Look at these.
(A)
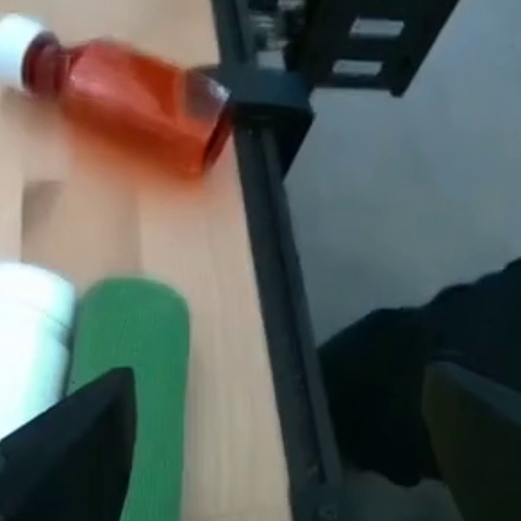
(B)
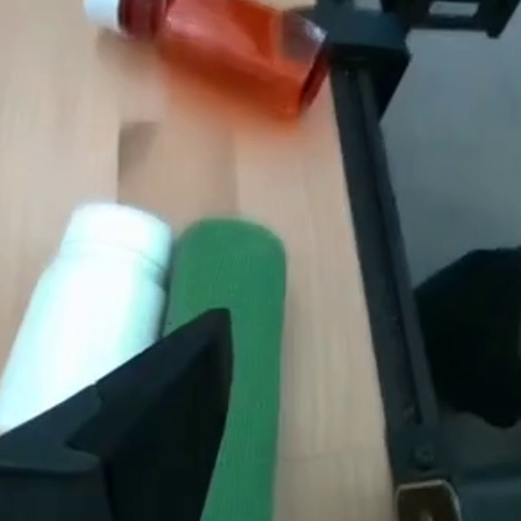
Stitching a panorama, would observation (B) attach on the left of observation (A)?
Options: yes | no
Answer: yes
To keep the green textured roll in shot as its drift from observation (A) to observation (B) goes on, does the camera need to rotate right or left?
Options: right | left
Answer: right
